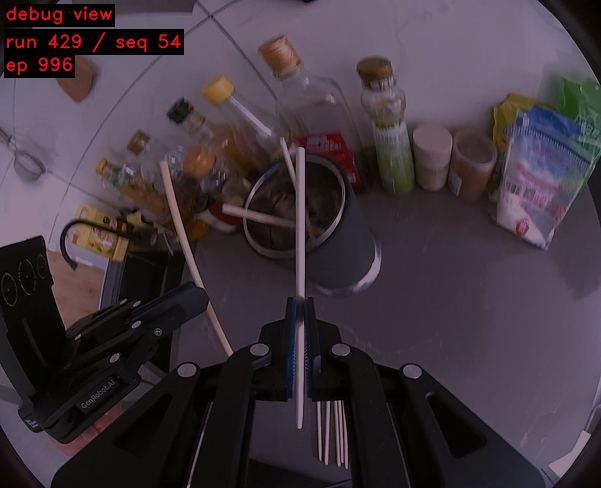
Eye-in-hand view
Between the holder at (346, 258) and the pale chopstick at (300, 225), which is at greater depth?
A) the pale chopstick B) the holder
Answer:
B)
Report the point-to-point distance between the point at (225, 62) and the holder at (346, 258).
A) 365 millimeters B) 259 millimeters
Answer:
B)
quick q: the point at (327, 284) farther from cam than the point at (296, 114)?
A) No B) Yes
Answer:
B)
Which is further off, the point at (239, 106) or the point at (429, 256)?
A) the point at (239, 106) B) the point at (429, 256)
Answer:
B)
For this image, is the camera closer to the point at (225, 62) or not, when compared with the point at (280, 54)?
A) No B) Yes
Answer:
A)
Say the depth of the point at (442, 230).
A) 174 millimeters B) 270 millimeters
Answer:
B)
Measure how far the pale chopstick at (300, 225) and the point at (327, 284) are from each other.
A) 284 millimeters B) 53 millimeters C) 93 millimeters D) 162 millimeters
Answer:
D)
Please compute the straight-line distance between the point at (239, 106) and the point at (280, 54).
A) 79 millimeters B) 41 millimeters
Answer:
A)
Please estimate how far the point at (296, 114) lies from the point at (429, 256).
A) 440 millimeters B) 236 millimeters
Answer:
B)
